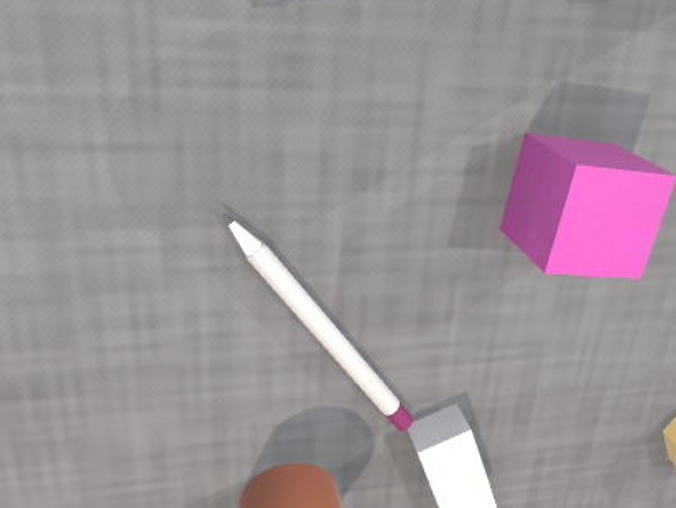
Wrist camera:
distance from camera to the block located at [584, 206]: 202 millimetres.
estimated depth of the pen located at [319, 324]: 235 millimetres.
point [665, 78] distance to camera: 228 millimetres.
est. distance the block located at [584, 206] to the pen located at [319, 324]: 94 millimetres.
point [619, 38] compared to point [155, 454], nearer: Point [619, 38].
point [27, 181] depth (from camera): 204 millimetres.
